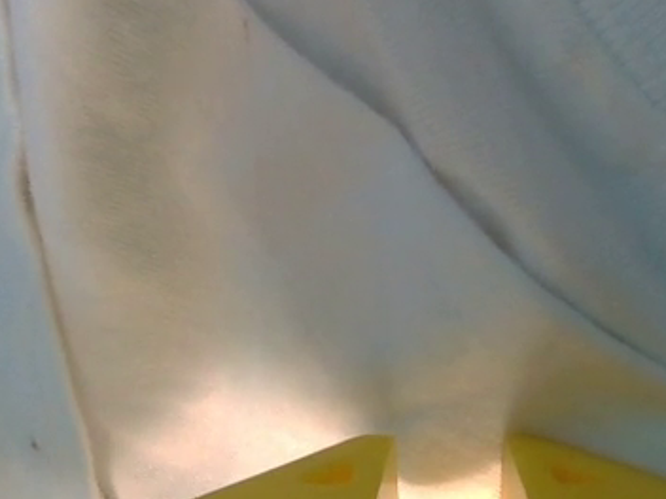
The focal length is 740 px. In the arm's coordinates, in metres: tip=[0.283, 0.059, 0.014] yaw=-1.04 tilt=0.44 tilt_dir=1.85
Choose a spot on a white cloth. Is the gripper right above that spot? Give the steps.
White cloth: pixel (445, 93)
Going straight down, the gripper lands at: (453, 464)
Gap right in the image ≈ -0.001 m
Gap up in the image ≈ 0.047 m
Image right, in the arm's axes = (cos(yaw), sin(yaw)) = (cos(-1.04), sin(-1.04)) = (0.506, -0.862)
Image up, in the arm's axes = (-sin(yaw), cos(yaw)) = (0.862, 0.506)
Move = gap right * image right + gap up * image up = -0.001 * (0.506, -0.862) + 0.047 * (0.862, 0.506) = (0.040, 0.025) m
Target = tip + move = (0.283, 0.059) + (0.040, 0.025) = (0.323, 0.084) m
Distance to move = sqrt(0.040^2 + 0.025^2) = 0.047 m
Lined up (within 0.02 m)? 0.047 >= 0.02, so no
